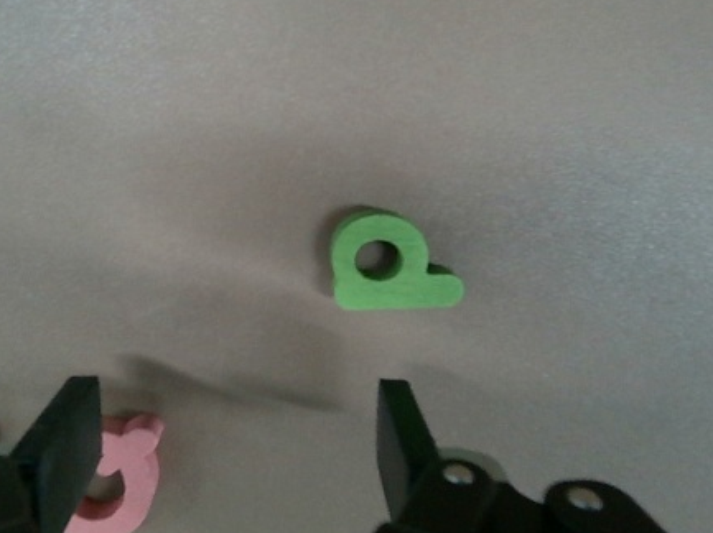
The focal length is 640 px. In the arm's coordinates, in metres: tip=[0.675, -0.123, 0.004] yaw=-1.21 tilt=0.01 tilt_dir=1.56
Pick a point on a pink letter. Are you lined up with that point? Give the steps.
Pink letter: pixel (116, 507)
Spot straight below the gripper: (239, 411)
Error right in the image: about -0.034 m
Error up in the image: about -0.025 m
Image right, in the arm's axes = (cos(yaw), sin(yaw)) = (cos(-1.21), sin(-1.21)) = (0.353, -0.936)
Image up, in the arm's axes = (-sin(yaw), cos(yaw)) = (0.936, 0.353)
Move = error right * image right + error up * image up = -0.034 * (0.353, -0.936) + (-0.025) * (0.936, 0.353) = (-0.035, 0.023) m
Goal = tip + move = (0.675, -0.123) + (-0.035, 0.023) = (0.640, -0.100) m
Distance to move = sqrt((-0.035)^2 + 0.023^2) = 0.042 m
Lined up (within 0.02 m)? 0.042 >= 0.02, so no
